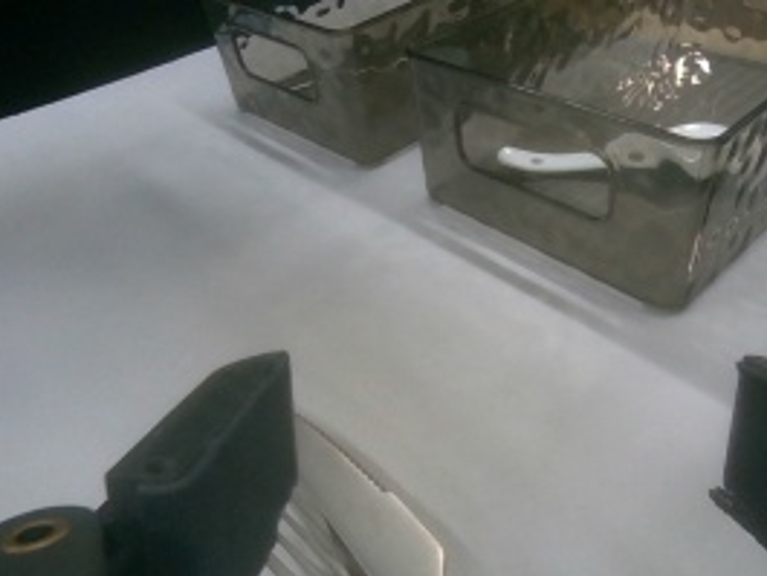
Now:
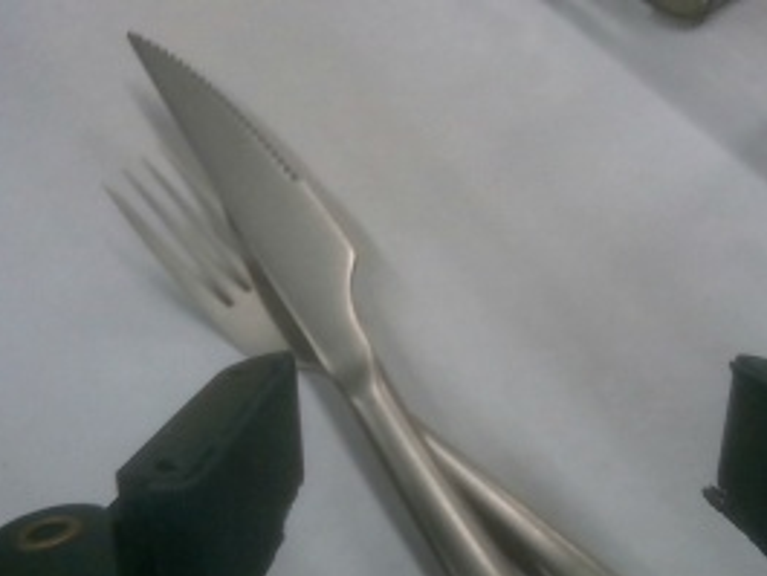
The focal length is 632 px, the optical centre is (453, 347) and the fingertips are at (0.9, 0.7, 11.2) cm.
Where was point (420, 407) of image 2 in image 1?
out of view
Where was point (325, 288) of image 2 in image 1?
out of view
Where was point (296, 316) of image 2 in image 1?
out of view
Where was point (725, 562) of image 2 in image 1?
out of view
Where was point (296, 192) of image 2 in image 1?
[387, 502]
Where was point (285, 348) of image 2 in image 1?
out of view
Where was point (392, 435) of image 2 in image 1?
out of view
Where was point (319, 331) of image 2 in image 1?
out of view
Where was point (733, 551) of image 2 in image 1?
out of view
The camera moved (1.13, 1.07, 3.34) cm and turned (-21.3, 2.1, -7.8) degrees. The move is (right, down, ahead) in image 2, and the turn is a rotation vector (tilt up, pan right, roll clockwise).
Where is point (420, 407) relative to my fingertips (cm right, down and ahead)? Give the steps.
Match in image 1: out of view, so can't triangulate
Estimated depth ≈ 15.3 cm
Right of the camera = (x - centre x) * depth / focal length = (420 - 453) * 15.3 / 632 = -0.8 cm
Down from the camera = (y - centre y) * depth / focal length = (407 - 347) * 15.3 / 632 = 1.5 cm
Offset = (right, down, depth) - fingertips = (-0.8, 1.5, 15.3) - (0.9, 0.7, 11.2) = (-1.7, 0.8, 4.1) cm
Is that point where the fingertips would close? no
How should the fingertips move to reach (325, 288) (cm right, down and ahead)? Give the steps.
Match in image 1: out of view, so can't triangulate
Estimated depth ≈ 15.3 cm
Right of the camera = (x - centre x) * depth / focal length = (325 - 453) * 15.3 / 632 = -3.1 cm
Down from the camera = (y - centre y) * depth / focal length = (288 - 347) * 15.3 / 632 = -1.4 cm
Offset = (right, down, depth) - fingertips = (-3.1, -1.4, 15.3) - (0.9, 0.7, 11.2) = (-4.0, -2.1, 4.1) cm
Is that point where the fingertips would close? no
